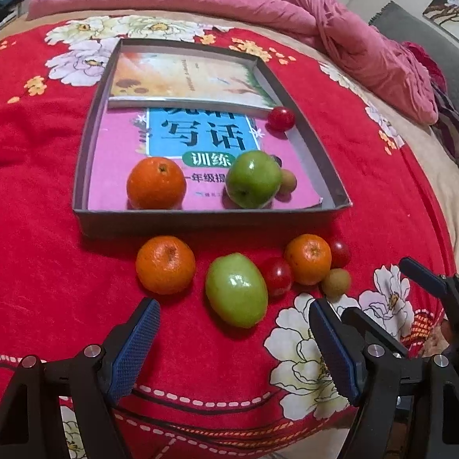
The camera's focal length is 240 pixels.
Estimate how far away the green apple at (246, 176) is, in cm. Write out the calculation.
Physical size: about 4.0 cm
Opposite edges: (230, 168), (277, 192)
Size in the image = sqrt((277 - 230)^2 + (192 - 168)^2) = 53 px
Depth = focal length * physical size / size in the image = 240 * 4.0 / 53 = 18.1 cm
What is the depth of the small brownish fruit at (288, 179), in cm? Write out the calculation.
Physical size: about 2.2 cm
Opposite edges: (287, 194), (289, 170)
Size in the image = sqrt((289 - 287)^2 + (194 - 170)^2) = 24 px
Depth = focal length * physical size / size in the image = 240 * 2.2 / 24 = 22.0 cm
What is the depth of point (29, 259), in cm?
12.0
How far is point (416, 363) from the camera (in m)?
0.07
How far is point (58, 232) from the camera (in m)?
0.14
